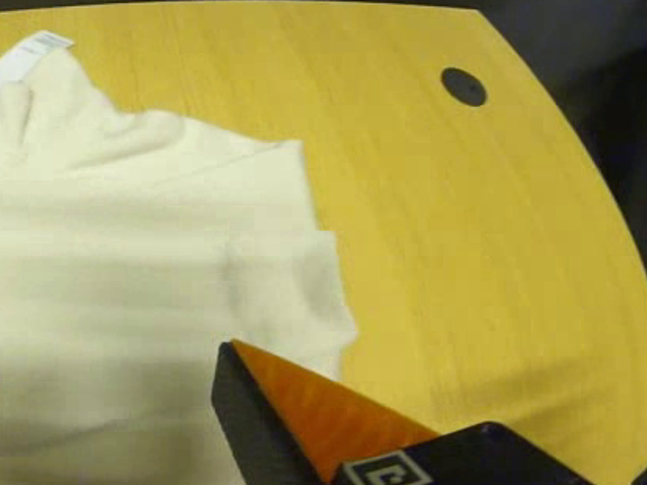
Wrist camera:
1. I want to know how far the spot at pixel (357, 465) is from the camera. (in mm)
The spot at pixel (357, 465) sits about 93mm away.
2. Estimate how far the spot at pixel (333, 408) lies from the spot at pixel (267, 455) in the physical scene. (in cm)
I get 2cm.
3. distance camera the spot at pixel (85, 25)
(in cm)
I'd say 37cm.
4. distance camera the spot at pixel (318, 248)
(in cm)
It's about 32cm away.
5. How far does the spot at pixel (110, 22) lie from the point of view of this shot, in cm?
38cm.
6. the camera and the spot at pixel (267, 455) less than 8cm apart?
No
